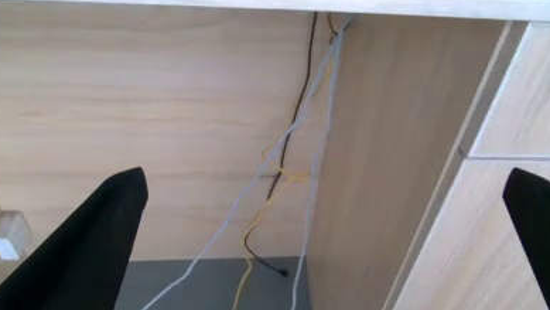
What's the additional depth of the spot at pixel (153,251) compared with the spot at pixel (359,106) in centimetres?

~48.3 cm

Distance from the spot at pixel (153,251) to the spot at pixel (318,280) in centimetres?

~45.7 cm

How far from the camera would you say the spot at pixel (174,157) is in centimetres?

~104.3 cm

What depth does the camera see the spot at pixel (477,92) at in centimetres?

~40.9 cm

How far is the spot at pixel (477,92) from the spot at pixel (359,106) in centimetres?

~35.5 cm

